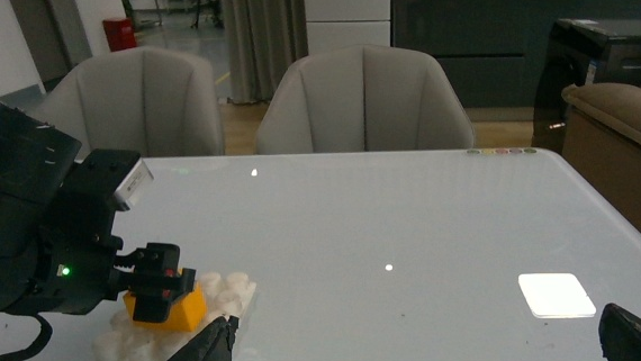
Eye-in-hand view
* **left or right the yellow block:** Left.
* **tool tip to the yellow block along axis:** 0.247 metres.
